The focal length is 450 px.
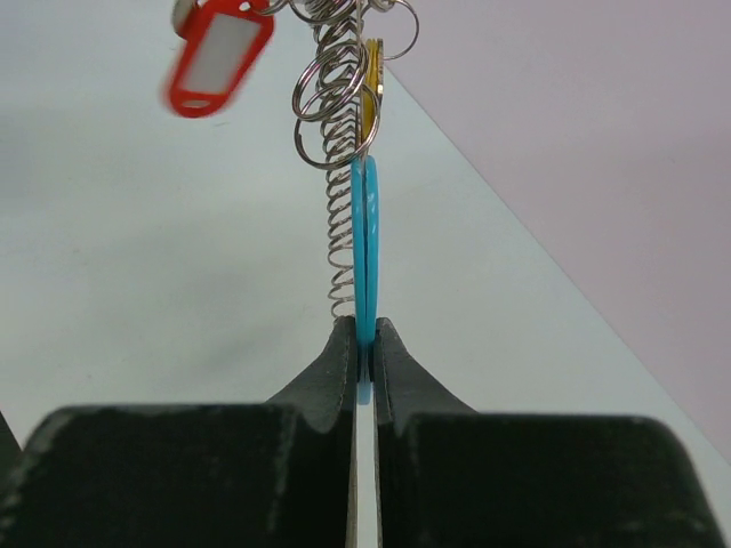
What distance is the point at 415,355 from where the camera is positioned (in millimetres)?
505

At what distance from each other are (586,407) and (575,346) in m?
0.090

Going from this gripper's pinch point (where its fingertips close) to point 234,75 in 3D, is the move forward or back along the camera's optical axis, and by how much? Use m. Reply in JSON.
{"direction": "back", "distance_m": 0.020}

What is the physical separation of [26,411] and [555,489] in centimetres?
40.3

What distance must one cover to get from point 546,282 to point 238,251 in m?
0.463

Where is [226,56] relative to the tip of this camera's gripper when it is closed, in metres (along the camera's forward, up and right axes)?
(-0.026, 0.078, -0.039)

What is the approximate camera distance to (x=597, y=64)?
23.41 inches

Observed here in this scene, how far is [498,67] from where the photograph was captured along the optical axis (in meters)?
0.682

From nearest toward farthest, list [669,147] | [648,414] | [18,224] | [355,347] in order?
[355,347] → [18,224] → [669,147] → [648,414]

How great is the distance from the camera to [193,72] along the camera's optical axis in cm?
12.3

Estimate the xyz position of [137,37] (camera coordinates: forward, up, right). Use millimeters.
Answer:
(574, 312, -303)

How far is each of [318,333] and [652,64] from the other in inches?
20.93

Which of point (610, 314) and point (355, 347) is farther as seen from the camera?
point (610, 314)

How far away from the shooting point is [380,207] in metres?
0.611

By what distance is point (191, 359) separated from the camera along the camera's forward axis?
0.394m

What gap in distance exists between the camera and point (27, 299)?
0.361 metres

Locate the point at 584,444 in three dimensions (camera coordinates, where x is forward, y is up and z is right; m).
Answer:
(0.033, -0.012, 0.016)

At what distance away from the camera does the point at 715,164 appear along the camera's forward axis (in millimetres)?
551

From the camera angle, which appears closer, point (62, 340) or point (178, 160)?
point (62, 340)

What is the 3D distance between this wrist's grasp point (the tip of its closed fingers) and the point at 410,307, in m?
0.392

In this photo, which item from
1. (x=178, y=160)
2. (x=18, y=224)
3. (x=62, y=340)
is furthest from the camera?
(x=178, y=160)

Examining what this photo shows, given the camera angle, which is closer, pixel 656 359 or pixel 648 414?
pixel 648 414

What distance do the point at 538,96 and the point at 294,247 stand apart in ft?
1.433

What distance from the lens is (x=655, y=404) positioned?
0.641 m

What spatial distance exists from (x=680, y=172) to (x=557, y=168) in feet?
0.522

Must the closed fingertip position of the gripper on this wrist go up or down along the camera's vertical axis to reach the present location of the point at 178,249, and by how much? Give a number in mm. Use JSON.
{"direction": "up", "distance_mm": 44}

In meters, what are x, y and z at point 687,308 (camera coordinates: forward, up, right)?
(0.630, -0.046, 0.451)
